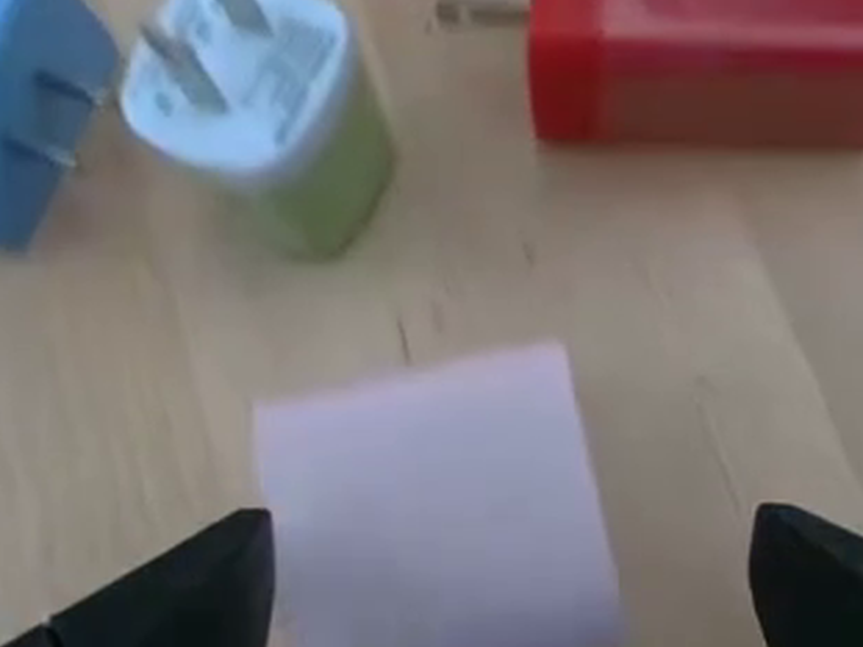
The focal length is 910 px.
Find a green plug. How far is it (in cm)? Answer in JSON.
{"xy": [262, 106], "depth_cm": 12.3}
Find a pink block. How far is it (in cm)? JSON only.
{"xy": [437, 526], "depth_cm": 11.7}
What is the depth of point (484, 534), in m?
0.116
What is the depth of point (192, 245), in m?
0.159
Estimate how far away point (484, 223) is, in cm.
15.1
